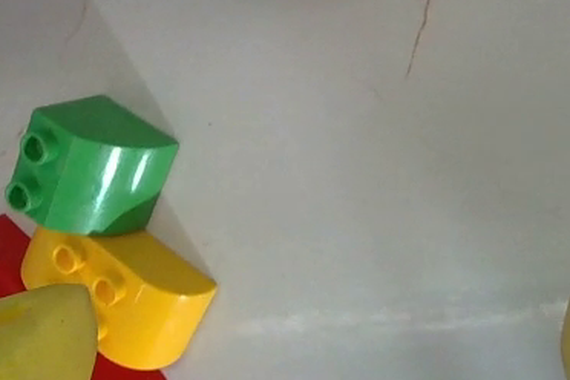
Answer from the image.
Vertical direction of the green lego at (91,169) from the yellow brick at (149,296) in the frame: up
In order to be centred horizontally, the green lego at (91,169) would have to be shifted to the right.
